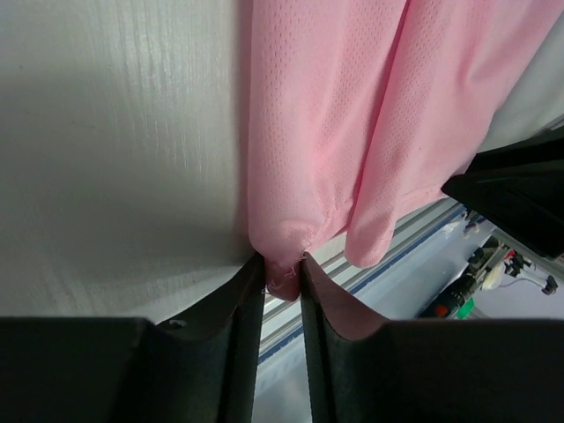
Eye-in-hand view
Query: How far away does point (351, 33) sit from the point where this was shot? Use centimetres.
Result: approx. 9.8 centimetres
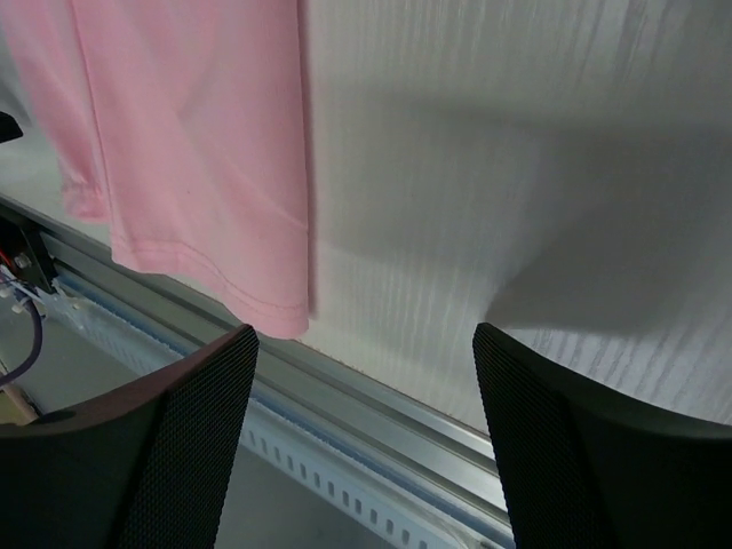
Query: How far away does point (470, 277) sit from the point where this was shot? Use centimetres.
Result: approx. 14.4 centimetres
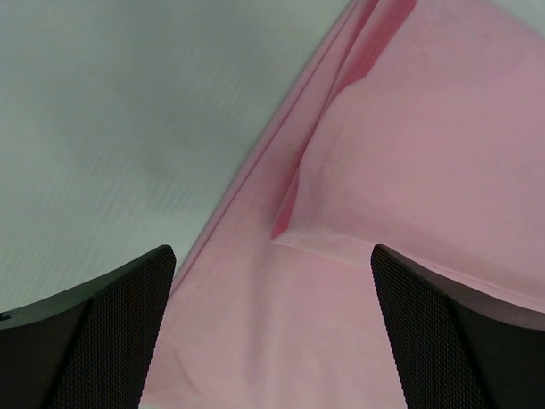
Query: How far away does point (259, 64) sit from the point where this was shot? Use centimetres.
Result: approx. 17.2 centimetres
